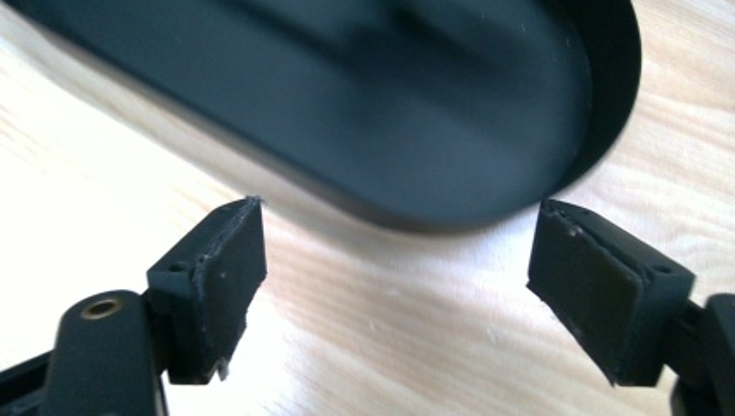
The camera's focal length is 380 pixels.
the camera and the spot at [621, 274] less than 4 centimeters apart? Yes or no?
No

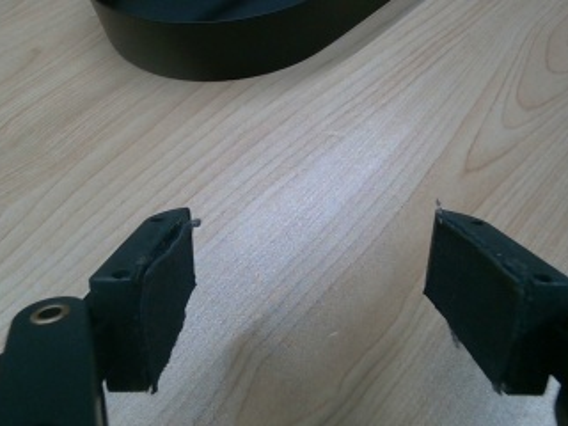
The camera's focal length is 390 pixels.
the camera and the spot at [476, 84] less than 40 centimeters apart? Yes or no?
Yes

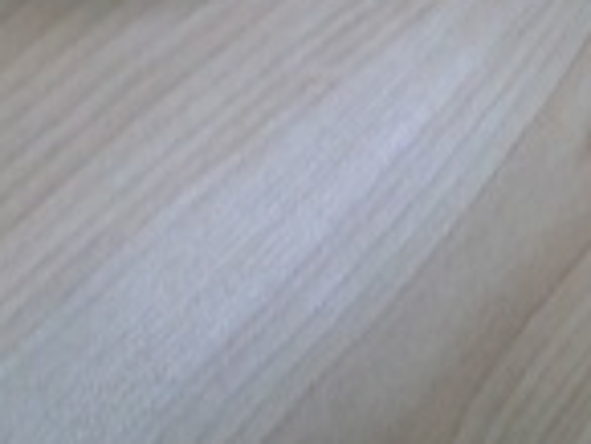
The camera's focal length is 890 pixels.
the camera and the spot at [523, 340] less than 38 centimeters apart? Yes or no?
Yes

